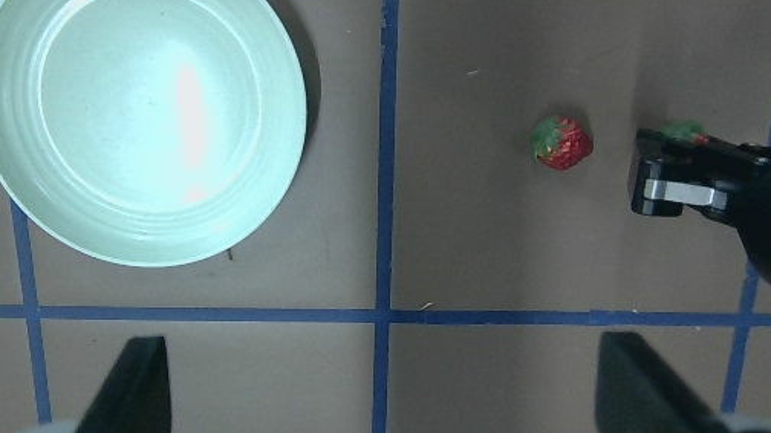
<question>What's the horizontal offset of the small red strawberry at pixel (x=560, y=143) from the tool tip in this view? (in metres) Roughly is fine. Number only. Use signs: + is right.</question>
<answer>0.12</answer>
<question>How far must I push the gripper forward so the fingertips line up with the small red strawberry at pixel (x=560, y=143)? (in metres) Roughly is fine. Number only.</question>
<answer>0.27</answer>
